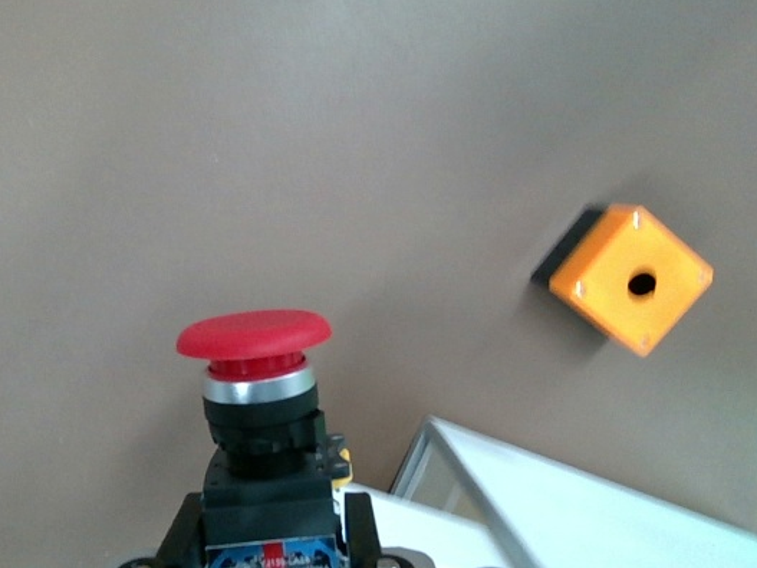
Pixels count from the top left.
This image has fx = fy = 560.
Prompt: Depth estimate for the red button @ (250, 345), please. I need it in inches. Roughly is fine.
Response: 6 in

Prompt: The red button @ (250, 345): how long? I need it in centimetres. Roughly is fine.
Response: 4 cm

